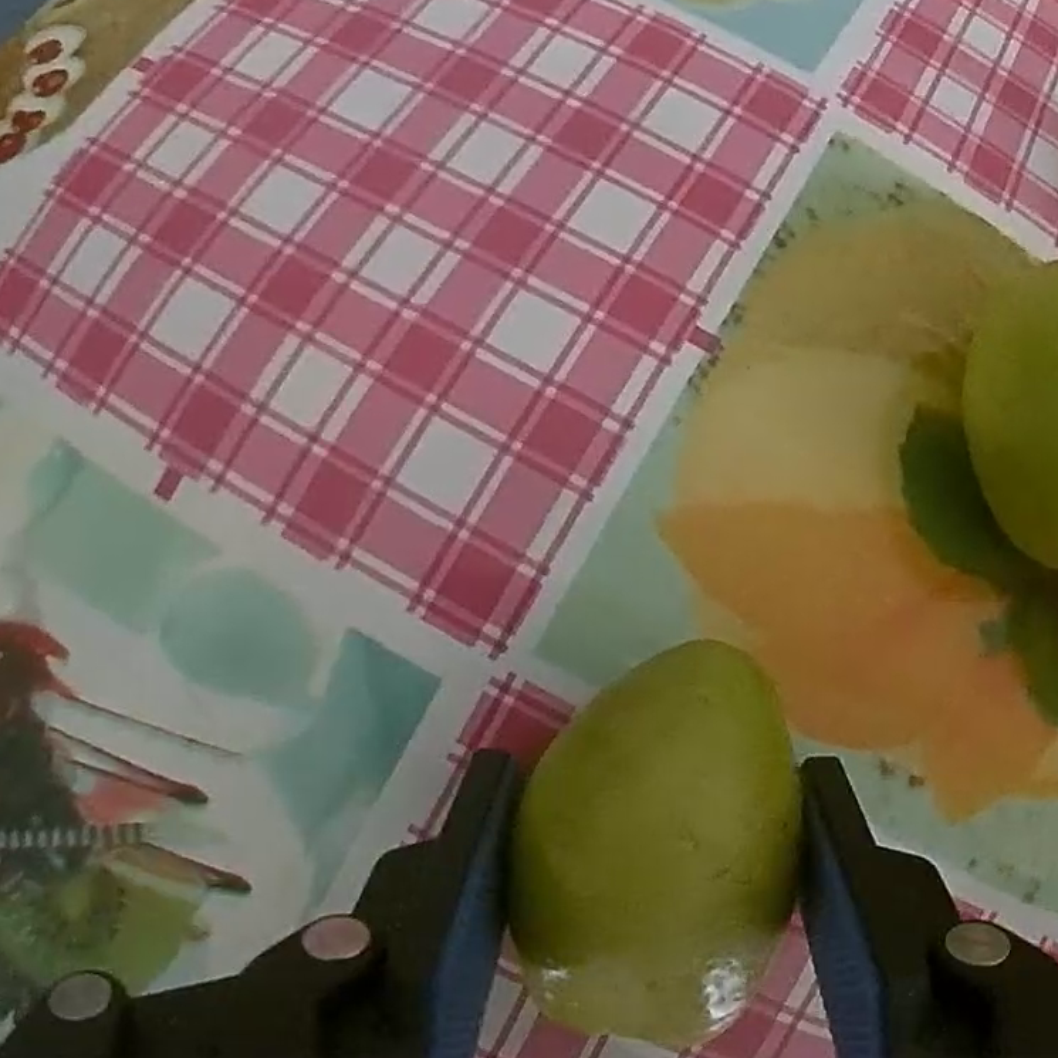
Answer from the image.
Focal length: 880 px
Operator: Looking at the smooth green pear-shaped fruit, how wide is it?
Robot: Maybe 3.5 cm.
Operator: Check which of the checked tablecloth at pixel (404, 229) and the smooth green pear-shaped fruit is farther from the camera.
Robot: The checked tablecloth sits farther back.
